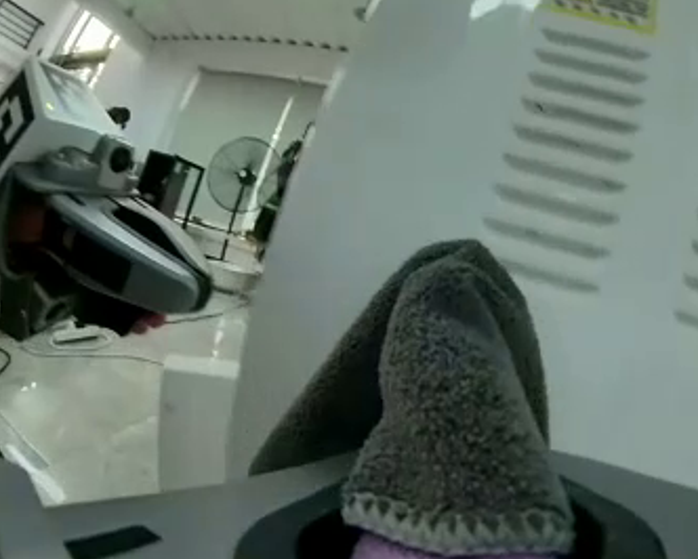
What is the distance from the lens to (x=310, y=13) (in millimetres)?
3013

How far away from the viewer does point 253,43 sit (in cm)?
395.9

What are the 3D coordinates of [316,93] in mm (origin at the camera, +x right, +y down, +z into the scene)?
(-525, -2318, 3848)

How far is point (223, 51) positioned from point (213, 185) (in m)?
2.422

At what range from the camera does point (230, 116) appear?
4.198 meters

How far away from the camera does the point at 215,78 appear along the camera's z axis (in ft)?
14.000

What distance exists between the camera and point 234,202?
3.460m

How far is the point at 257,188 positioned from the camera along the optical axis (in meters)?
3.551

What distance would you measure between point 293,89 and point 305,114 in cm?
43.1

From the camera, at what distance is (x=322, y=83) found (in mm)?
3741

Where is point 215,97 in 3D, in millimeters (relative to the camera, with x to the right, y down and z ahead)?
(-1993, -2461, 4266)

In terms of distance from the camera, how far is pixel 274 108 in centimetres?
401.1

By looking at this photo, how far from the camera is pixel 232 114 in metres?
4.189

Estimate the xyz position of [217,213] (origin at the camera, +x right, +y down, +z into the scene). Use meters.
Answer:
(-1.744, -0.845, 4.296)

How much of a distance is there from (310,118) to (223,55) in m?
1.795
